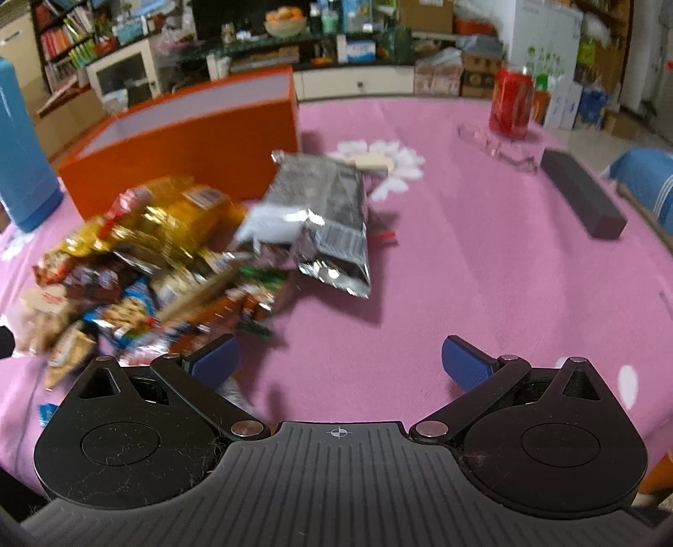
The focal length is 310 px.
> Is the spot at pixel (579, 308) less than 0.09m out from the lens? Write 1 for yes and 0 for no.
0
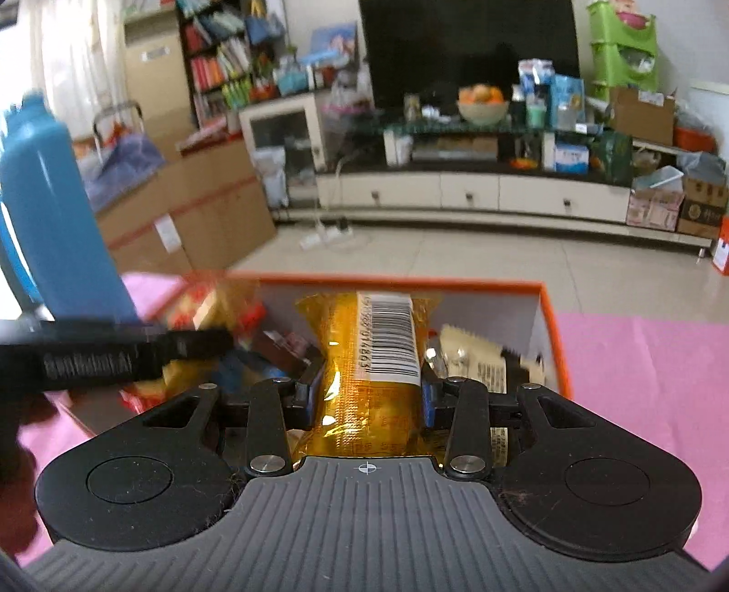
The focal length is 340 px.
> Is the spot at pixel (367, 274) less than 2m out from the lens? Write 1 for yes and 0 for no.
1
